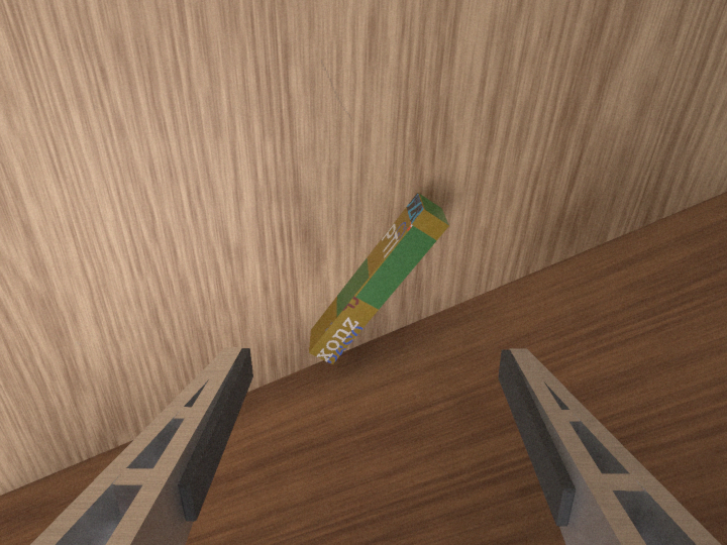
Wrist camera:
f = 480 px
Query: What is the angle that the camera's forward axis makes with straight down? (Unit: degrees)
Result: 31
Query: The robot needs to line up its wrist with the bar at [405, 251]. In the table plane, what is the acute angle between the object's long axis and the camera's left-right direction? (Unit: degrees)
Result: 56
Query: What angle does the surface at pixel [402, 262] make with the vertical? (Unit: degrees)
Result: 90
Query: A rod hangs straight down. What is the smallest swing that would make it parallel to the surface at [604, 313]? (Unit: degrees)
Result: 0
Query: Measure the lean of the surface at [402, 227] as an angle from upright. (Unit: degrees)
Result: 1
